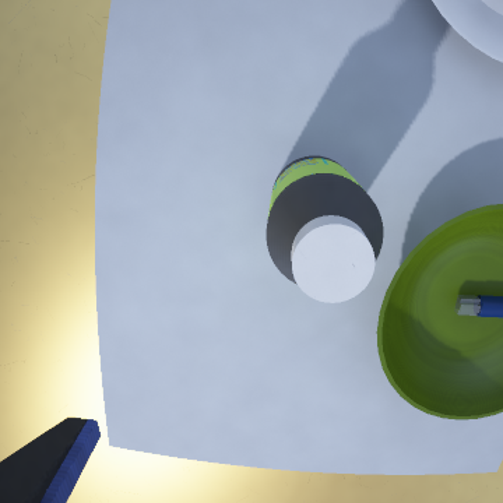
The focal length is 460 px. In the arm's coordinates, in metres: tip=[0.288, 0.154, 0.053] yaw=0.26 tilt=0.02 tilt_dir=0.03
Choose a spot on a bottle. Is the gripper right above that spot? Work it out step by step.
Bottle: pixel (326, 236)
Going straight down, the gripper lands at: (316, 268)
Error right in the image ≈ 0.002 m
Error up in the image ≈ 0.012 m
Image right, in the arm's axes = (cos(yaw), sin(yaw)) = (cos(0.26), sin(0.26)) = (0.966, 0.257)
Image up, in the arm's axes = (-sin(yaw), cos(yaw)) = (-0.257, 0.966)
Move = error right * image right + error up * image up = 0.002 * (0.966, 0.257) + 0.012 * (-0.257, 0.966) = (-0.001, 0.012) m
Goal = tip + move = (0.288, 0.154) + (-0.001, 0.012) = (0.287, 0.166) m
Length of the move = sqrt((-0.001)^2 + 0.012^2) = 0.012 m
Lined up (within 0.02 m)? 0.012 < 0.02, so yes
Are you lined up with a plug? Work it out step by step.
Plug: pixel (492, 306)
Going straight down, the gripper lands at: (316, 268)
Error right in the image ≈ 0.125 m
Error up in the image ≈ -0.064 m
Image right, in the arm's axes = (cos(yaw), sin(yaw)) = (cos(0.26), sin(0.26)) = (0.966, 0.257)
Image up, in the arm's axes = (-sin(yaw), cos(yaw)) = (-0.257, 0.966)
Move = error right * image right + error up * image up = 0.125 * (0.966, 0.257) + (-0.064) * (-0.257, 0.966) = (0.137, -0.030) m
Goal = tip + move = (0.288, 0.154) + (0.137, -0.030) = (0.425, 0.124) m
Length of the move = sqrt(0.137^2 + (-0.030)^2) = 0.140 m
Lined up (within 0.02 m)? 0.140 >= 0.02, so no
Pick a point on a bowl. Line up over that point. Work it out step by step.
Bowl: pixel (475, 348)
Going straight down, the gripper lands at: (316, 268)
Error right in the image ≈ 0.126 m
Error up in the image ≈ -0.104 m
Image right, in the arm's axes = (cos(yaw), sin(yaw)) = (cos(0.26), sin(0.26)) = (0.966, 0.257)
Image up, in the arm's axes = (-sin(yaw), cos(yaw)) = (-0.257, 0.966)
Move = error right * image right + error up * image up = 0.126 * (0.966, 0.257) + (-0.104) * (-0.257, 0.966) = (0.148, -0.068) m
Goal = tip + move = (0.288, 0.154) + (0.148, -0.068) = (0.436, 0.086) m
Length of the move = sqrt(0.148^2 + (-0.068)^2) = 0.163 m
Lined up before moving (within 0.02 m)? 0.163 >= 0.02, so no
